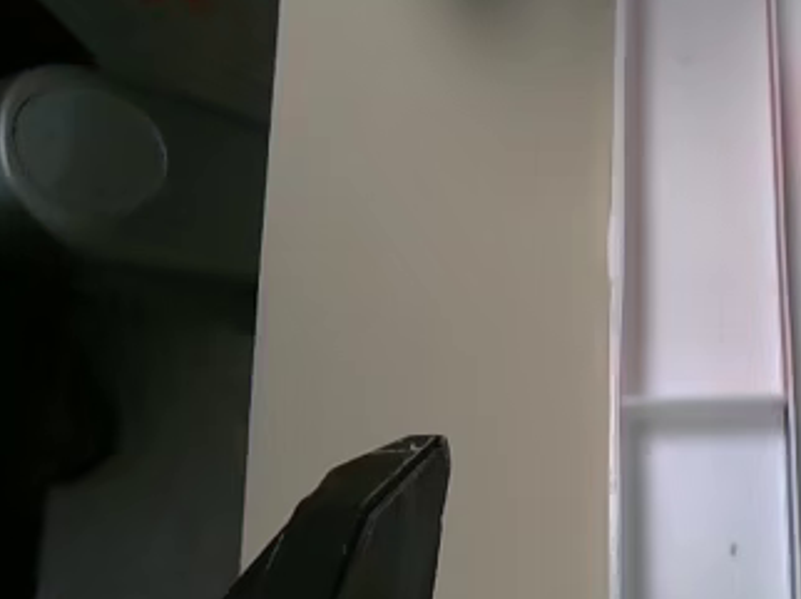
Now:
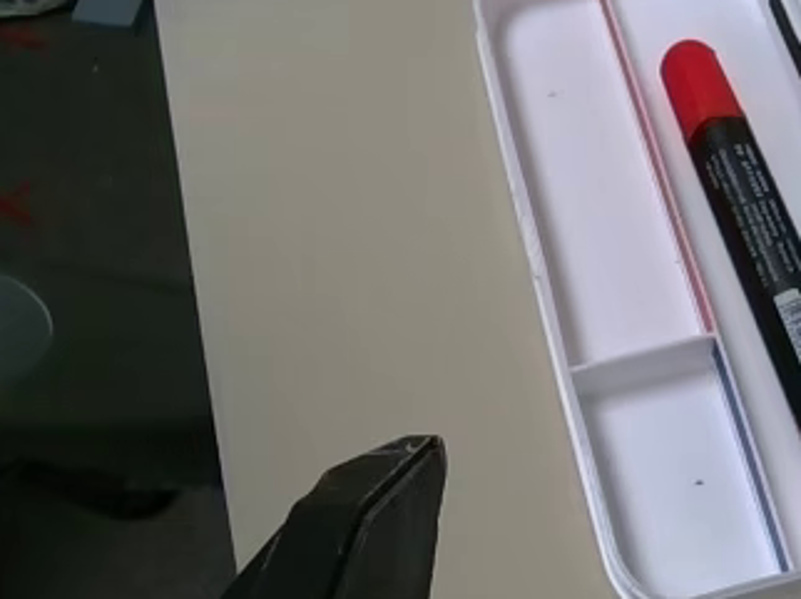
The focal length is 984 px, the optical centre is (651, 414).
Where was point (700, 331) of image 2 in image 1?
[775, 385]
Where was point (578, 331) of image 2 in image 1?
[643, 355]
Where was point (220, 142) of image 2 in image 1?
[322, 47]
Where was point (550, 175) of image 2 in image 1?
[659, 160]
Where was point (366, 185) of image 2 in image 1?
[462, 129]
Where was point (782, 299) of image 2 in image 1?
out of view
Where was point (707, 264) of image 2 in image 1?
out of view
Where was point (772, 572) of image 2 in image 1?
out of view
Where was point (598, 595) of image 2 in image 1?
out of view
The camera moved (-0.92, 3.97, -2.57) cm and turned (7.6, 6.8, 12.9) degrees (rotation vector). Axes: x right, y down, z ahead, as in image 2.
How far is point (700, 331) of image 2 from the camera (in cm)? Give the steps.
Match in image 1: (775, 385)
Lens distortion: small
Corrected for the turn = (775, 385) rotated by (-7.6, -6.8, -12.9) degrees = (664, 501)
Disparity in y = 501 - 331 = 170 px
Pixels from centre = 501 - 414 = 87 px
Depth = (focal length · move down - pixels from centre · move ahead) / disparity = (984 · 3.97 - 87 · (-2.57)) / 170 = (3906.48 - (-223.59)) / 170 = 4130.07 / 170 = 24.3 cm
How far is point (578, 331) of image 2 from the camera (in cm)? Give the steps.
Match in image 1: (643, 355)
Lens distortion: small
Corrected for the turn = (643, 355) rotated by (-7.6, -6.8, -12.9) degrees = (528, 501)
Disparity in y = 501 - 331 = 170 px
Pixels from centre = 501 - 414 = 87 px
Depth = (focal length · move down - pixels from centre · move ahead) / disparity = (984 · 3.97 - 87 · (-2.57)) / 170 = (3906.48 - (-223.59)) / 170 = 4130.07 / 170 = 24.3 cm
